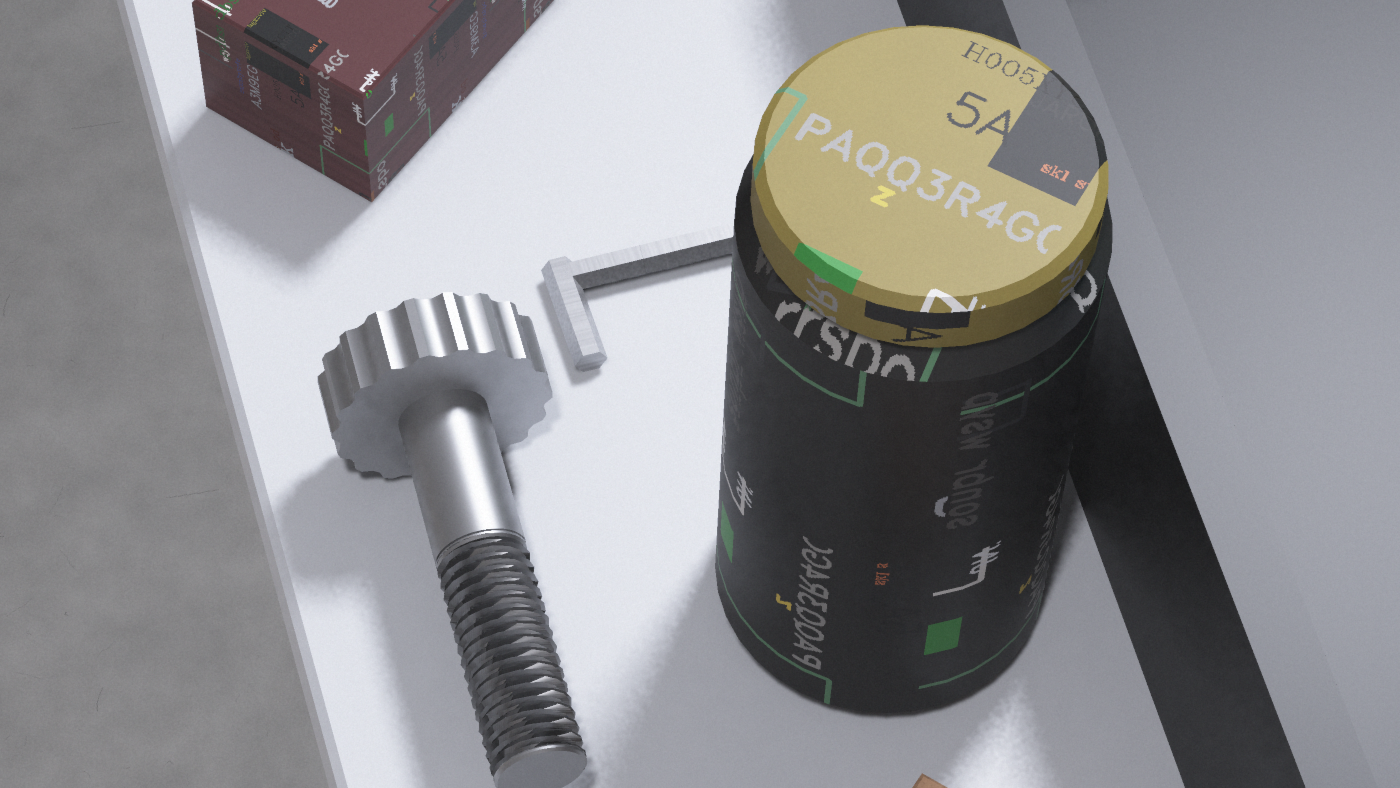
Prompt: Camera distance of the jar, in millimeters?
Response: 678 millimeters.

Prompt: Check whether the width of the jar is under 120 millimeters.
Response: Yes.

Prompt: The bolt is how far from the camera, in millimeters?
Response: 786 millimeters.

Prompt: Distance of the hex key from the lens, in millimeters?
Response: 845 millimeters.

